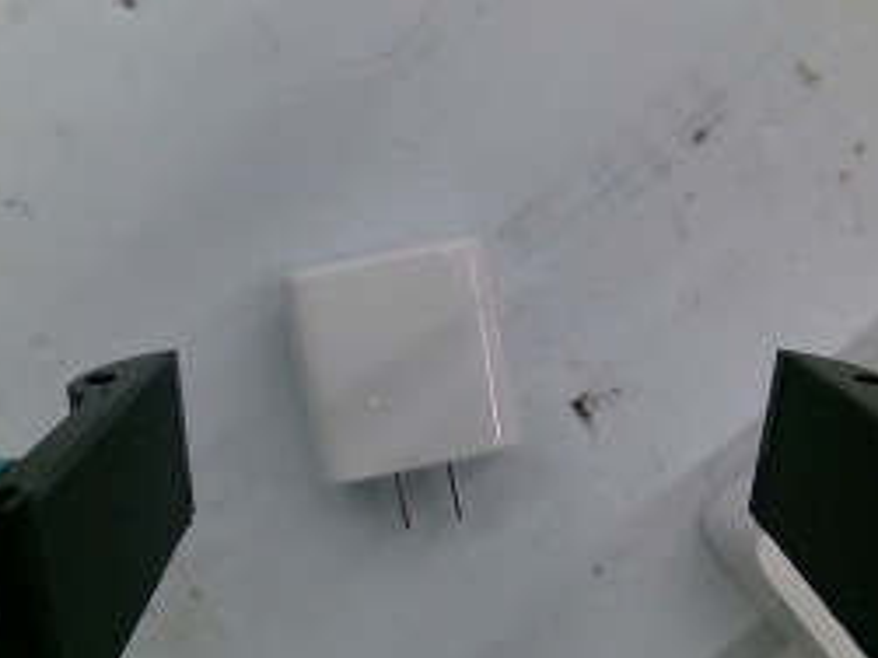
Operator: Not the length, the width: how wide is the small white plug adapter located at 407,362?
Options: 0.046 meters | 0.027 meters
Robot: 0.046 meters
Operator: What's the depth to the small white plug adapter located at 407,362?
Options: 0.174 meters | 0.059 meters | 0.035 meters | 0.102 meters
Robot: 0.174 meters
